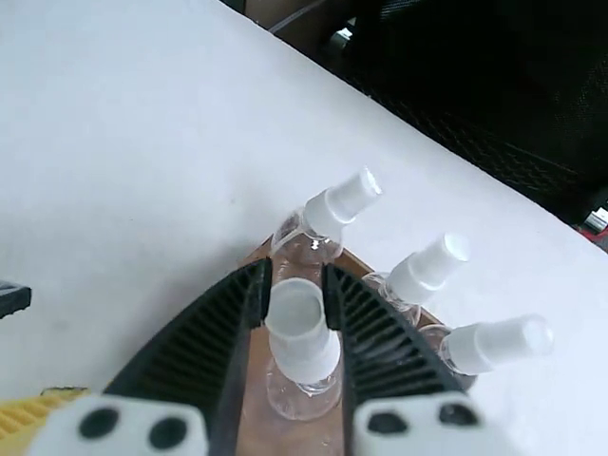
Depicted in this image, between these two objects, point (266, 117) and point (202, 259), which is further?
point (266, 117)

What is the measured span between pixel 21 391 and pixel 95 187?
0.173 meters

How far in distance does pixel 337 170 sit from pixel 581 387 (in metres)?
0.305

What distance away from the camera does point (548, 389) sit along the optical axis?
0.367 meters

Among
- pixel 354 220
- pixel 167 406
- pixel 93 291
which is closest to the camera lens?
pixel 167 406

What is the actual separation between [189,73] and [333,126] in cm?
17.7

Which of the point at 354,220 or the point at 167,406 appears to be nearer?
the point at 167,406

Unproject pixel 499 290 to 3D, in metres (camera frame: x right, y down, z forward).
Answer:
(0.183, 0.061, 0.422)

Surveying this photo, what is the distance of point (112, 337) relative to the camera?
0.303m

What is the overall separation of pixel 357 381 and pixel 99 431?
0.048 metres

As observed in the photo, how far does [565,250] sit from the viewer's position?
48.1 centimetres

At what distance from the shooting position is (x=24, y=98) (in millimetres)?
408

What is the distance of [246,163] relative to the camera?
0.436 m

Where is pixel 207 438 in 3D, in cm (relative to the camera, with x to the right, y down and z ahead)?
(-1.8, 3.6, 7.4)

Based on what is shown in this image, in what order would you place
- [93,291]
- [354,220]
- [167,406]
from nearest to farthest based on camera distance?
[167,406] < [93,291] < [354,220]

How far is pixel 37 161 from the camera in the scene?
1.219ft

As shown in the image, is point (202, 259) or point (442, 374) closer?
point (442, 374)

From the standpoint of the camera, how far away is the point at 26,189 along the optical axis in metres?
0.353

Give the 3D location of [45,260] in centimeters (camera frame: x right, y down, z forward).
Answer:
(-20.1, 2.4, 32.4)

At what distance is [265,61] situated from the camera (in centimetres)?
54.4

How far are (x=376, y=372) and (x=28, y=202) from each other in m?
0.356

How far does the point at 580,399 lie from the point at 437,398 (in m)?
0.375

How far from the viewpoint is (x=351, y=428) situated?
0.260 ft
